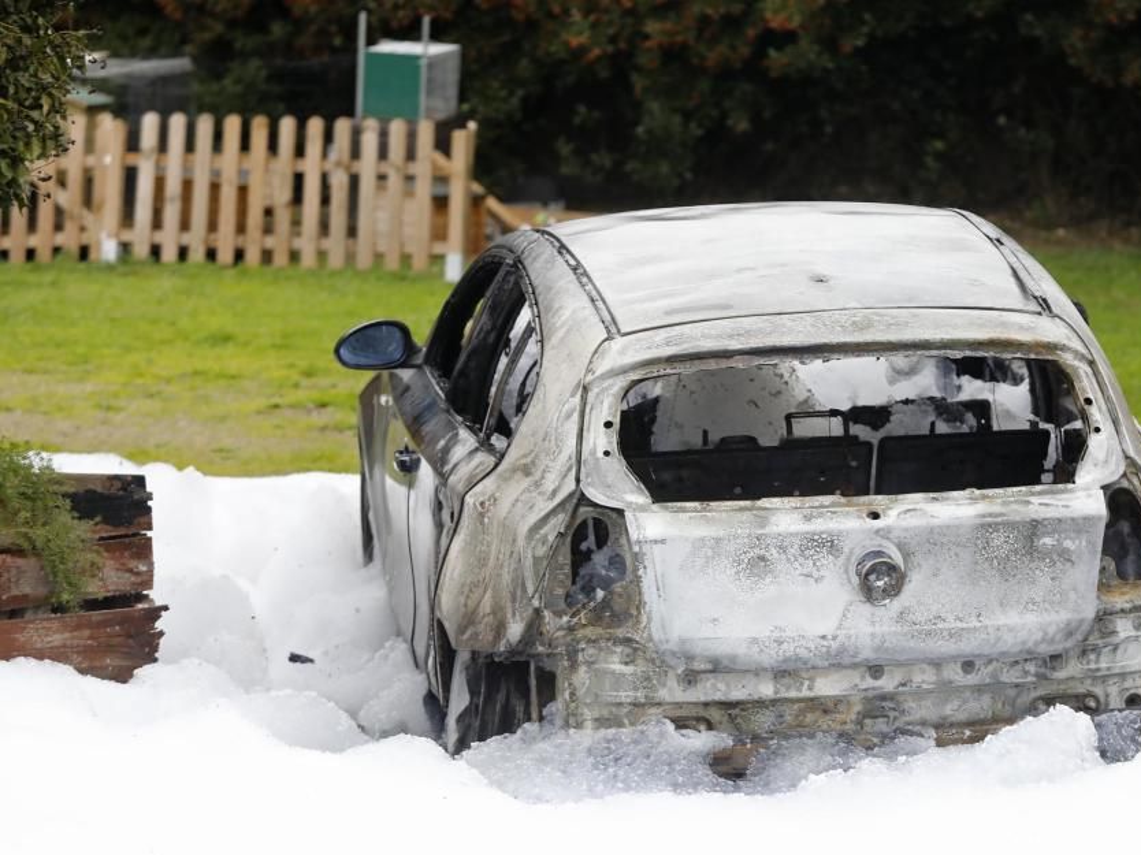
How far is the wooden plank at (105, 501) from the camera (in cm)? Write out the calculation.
Endpoints: (63, 493), (152, 493)
True size ≈ 25.2 cm
Apparent size = 152 - 63 = 89 px
Focal length ≈ 4170 px
Distance = focal length * true size / apparent size = 4170 * 25.2 / 89 = 1180.7 cm
